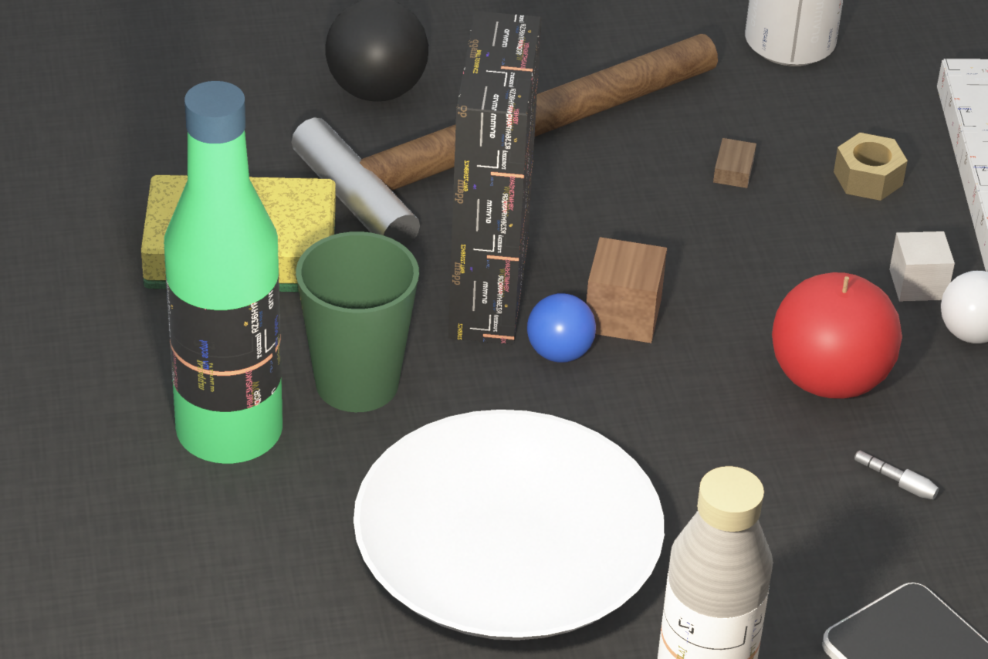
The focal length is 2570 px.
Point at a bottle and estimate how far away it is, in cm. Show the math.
Position in the image: (719, 573)
Opposite edges: (670, 559), (771, 572)
Size in pixels = √((771 − 670)² + (572 − 559)²) = 102 px
Physical size ≈ 4.9 cm
Distance from the camera = focal length × physical size ÷ size in pixels = 2570 × 4.9 ÷ 102 = 123.5 cm
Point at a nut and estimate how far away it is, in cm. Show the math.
Position in the image: (870, 166)
Opposite edges: (836, 160), (905, 173)
Size in pixels = √((905 − 836)² + (173 − 160)²) = 70 px
Physical size ≈ 4.4 cm
Distance from the camera = focal length × physical size ÷ size in pixels = 2570 × 4.4 ÷ 70 = 161.5 cm
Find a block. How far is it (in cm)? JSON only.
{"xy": [734, 163], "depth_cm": 162.0}
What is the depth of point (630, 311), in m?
1.498
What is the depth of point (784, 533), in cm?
140.2
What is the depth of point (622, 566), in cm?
135.9
